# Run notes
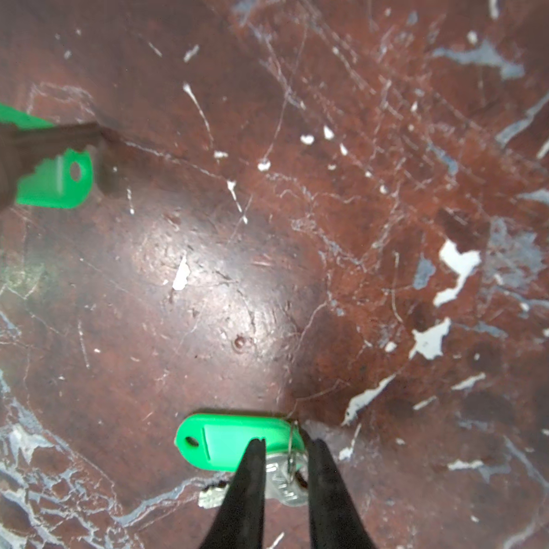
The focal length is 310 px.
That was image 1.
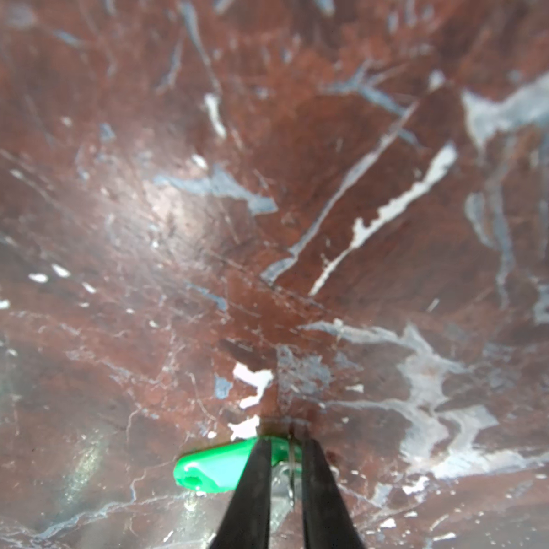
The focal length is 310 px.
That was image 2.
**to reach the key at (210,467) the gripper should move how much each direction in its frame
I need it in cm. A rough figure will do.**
left 2, then down 1, then forward 1

